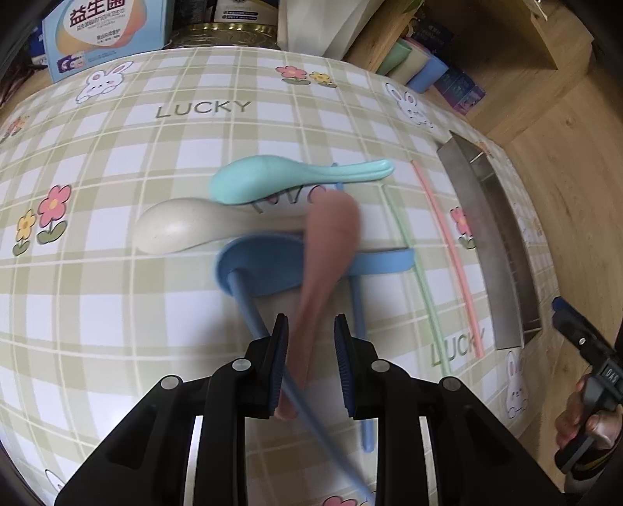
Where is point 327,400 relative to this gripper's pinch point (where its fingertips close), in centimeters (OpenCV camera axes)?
(1.1, 5.4, 0.1)

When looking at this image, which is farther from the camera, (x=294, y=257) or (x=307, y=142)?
(x=307, y=142)

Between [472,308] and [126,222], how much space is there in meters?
0.303

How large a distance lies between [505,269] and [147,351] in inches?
12.45

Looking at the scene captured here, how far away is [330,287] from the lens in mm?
141

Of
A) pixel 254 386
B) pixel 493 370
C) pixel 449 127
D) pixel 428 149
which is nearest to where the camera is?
pixel 254 386

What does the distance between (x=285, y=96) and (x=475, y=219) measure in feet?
0.847

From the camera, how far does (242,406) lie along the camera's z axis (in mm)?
61

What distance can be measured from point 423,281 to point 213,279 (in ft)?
0.534

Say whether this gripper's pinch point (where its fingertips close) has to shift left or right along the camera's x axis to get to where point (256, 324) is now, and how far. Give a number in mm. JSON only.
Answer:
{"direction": "left", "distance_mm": 27}

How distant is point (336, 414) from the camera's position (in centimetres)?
13.0

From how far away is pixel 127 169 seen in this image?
13.6 centimetres

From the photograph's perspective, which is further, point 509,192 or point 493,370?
point 509,192

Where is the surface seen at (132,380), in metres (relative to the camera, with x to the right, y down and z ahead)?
(-0.103, 0.070, 0.097)

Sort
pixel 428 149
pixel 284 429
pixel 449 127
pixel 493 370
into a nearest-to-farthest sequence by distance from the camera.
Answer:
pixel 284 429
pixel 493 370
pixel 428 149
pixel 449 127

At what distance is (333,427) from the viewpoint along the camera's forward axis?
126 millimetres

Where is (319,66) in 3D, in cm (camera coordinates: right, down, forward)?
(1.5, -28.0, 26.6)

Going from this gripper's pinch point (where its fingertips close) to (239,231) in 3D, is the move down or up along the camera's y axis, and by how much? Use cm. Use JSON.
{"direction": "up", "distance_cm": 5.2}

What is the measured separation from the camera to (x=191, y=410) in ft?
0.199

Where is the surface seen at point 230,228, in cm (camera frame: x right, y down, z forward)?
(-5.0, -1.9, 14.4)

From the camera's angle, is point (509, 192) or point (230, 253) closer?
point (230, 253)

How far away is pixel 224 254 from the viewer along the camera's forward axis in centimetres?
11.8

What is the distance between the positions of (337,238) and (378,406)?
0.101m

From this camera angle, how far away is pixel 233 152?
0.170 metres

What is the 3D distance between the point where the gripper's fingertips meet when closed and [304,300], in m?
0.012

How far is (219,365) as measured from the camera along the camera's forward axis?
0.393 ft
